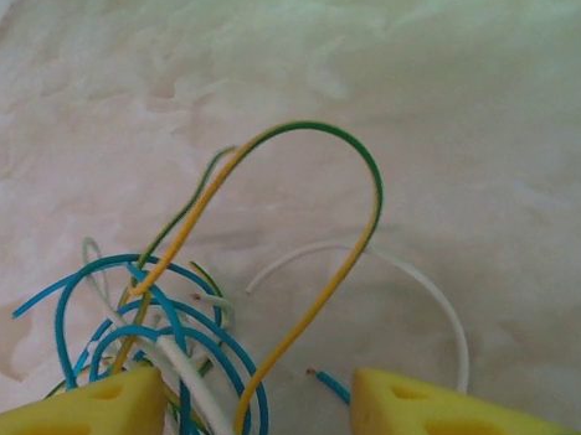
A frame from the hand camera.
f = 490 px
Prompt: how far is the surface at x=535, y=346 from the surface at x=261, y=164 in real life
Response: Around 3.4 inches

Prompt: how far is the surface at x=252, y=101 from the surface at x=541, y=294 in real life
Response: Around 4.0 inches

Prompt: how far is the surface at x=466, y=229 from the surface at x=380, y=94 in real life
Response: Around 1.9 inches

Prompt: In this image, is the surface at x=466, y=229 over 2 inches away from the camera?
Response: Yes

